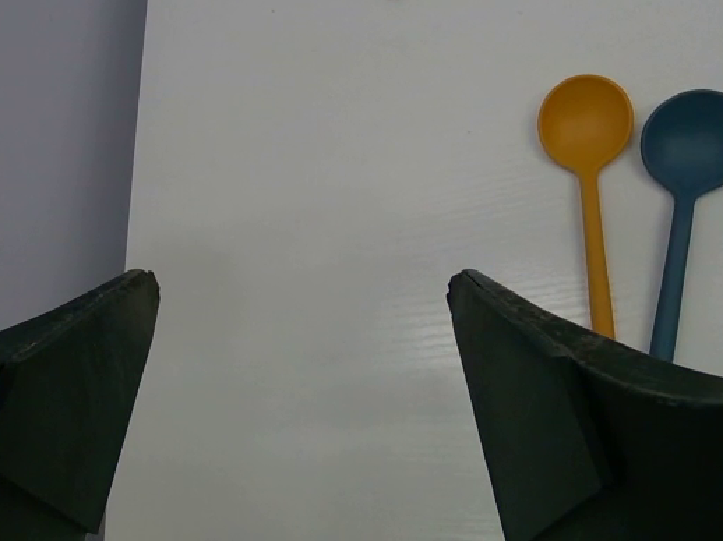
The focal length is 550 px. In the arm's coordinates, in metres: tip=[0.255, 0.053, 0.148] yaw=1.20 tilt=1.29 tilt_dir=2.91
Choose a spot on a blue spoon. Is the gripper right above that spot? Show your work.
Blue spoon: pixel (697, 145)
Going straight down, the gripper lands at: (434, 341)
Offset right in the picture ≈ 0.125 m
Offset up in the picture ≈ 0.074 m
Picture right, in the arm's axes = (cos(yaw), sin(yaw)) = (cos(1.20), sin(1.20)) = (0.362, 0.932)
Picture up, in the arm's axes = (-sin(yaw), cos(yaw)) = (-0.932, 0.362)
Move = offset right × picture right + offset up × picture up = 0.125 × (0.362, 0.932) + 0.074 × (-0.932, 0.362) = (-0.024, 0.143) m
New position = tip + move = (0.255, 0.053) + (-0.024, 0.143) = (0.231, 0.196) m
Distance to move = √((-0.024)² + 0.143²) = 0.145 m
Lined up (within 0.02 m)? 0.145 ≥ 0.02, so no
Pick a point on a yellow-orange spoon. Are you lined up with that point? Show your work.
Yellow-orange spoon: pixel (585, 122)
Going straight down, the gripper lands at: (434, 341)
Offset right in the picture ≈ 0.084 m
Offset up in the picture ≈ 0.096 m
Picture right, in the arm's axes = (cos(yaw), sin(yaw)) = (cos(1.20), sin(1.20)) = (0.362, 0.932)
Picture up, in the arm's axes = (-sin(yaw), cos(yaw)) = (-0.932, 0.362)
Move = offset right × picture right + offset up × picture up = 0.084 × (0.362, 0.932) + 0.096 × (-0.932, 0.362) = (-0.059, 0.113) m
New position = tip + move = (0.255, 0.053) + (-0.059, 0.113) = (0.196, 0.166) m
Distance to move = √((-0.059)² + 0.113²) = 0.127 m
Lined up (within 0.02 m)? 0.127 ≥ 0.02, so no
